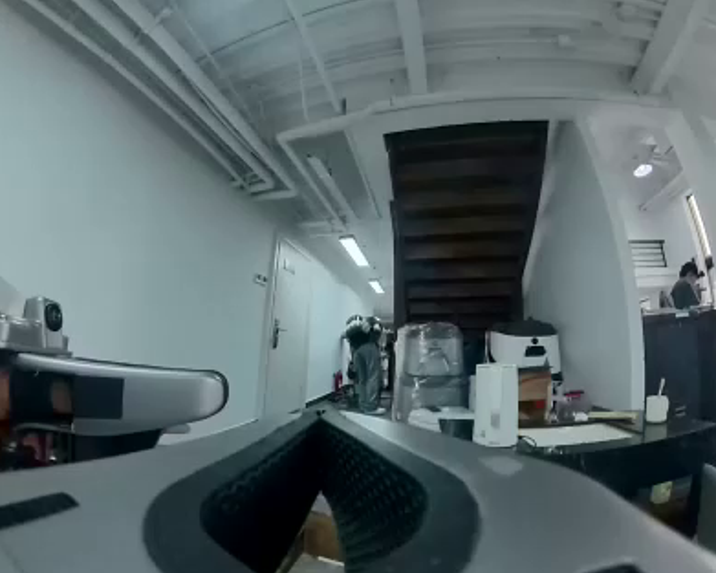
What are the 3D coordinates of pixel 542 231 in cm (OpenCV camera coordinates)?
(174.3, -50.6, 239.1)

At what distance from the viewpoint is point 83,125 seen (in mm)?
1012

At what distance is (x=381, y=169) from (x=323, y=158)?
22.60 inches

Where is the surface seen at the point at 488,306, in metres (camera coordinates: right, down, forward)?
(1.576, 0.241, 3.261)

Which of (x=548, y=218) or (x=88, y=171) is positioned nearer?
(x=88, y=171)

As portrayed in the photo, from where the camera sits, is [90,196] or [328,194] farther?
[328,194]

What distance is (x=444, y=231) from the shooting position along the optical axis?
2.58 m

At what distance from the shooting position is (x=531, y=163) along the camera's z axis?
2.05m

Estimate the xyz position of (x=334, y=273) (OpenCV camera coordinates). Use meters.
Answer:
(-0.390, -0.213, 4.572)

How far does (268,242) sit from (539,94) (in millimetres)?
2674

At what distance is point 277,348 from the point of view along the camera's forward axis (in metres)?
2.92

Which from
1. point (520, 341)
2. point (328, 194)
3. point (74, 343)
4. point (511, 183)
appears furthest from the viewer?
point (328, 194)

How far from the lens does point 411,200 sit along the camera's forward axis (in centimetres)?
246.9

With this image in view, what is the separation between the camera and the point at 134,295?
1402 mm

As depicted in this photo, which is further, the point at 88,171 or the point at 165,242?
the point at 165,242

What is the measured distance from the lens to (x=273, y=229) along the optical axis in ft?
9.71

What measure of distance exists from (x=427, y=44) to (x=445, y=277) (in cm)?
215.8

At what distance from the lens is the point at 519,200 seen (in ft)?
7.36

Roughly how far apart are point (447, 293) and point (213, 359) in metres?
2.54

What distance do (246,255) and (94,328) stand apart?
152.4 centimetres

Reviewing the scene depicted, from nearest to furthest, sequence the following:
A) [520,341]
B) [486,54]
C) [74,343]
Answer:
[74,343], [486,54], [520,341]

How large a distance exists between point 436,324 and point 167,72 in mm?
2707

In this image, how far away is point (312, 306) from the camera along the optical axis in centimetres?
378.2
